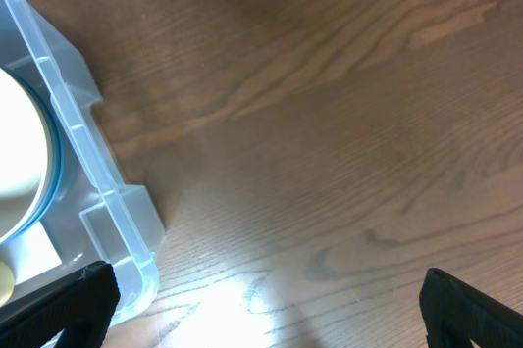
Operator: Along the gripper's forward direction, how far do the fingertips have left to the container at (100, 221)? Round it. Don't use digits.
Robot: Twenty-two centimetres
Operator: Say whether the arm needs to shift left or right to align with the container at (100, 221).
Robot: Left
